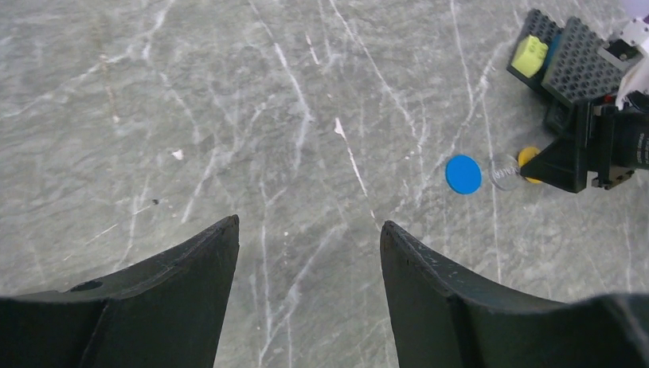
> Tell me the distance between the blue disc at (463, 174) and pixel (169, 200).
About 342mm
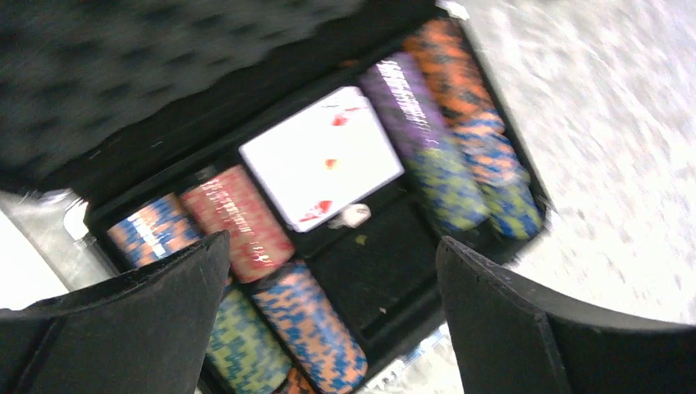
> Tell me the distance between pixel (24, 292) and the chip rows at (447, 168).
About 288mm
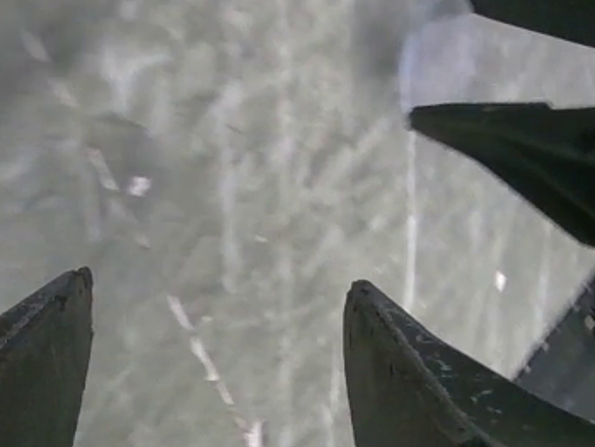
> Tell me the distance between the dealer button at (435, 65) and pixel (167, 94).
About 143mm
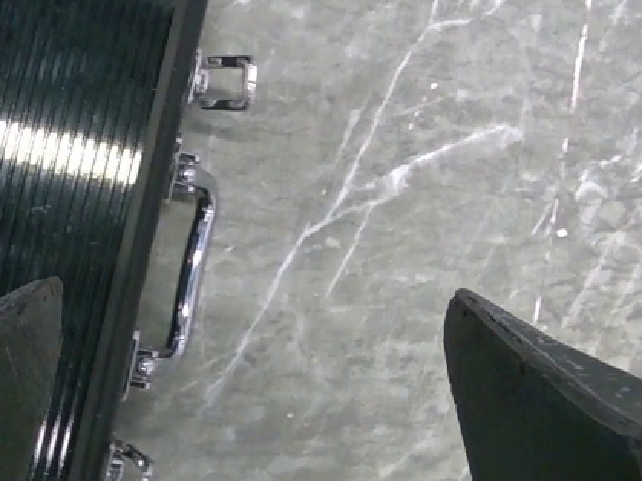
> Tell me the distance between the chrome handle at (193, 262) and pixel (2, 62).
About 134mm
